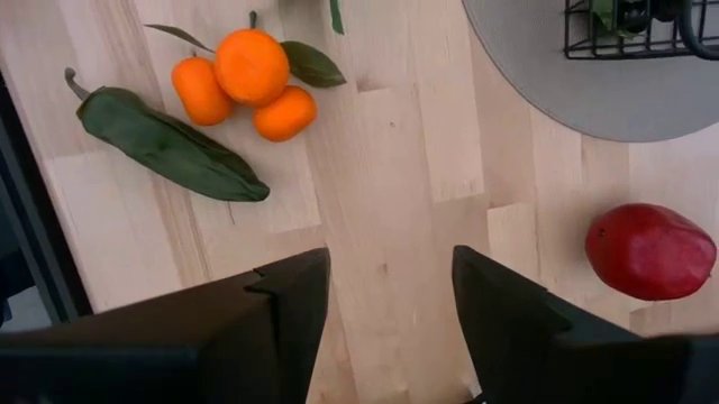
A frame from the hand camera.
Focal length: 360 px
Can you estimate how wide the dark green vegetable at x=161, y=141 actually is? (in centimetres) 3.8 cm.
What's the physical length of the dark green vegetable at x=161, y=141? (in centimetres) 14.8 cm.
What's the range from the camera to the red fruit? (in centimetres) 27.4 cm.
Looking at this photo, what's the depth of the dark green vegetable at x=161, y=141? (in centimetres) 23.9 cm.
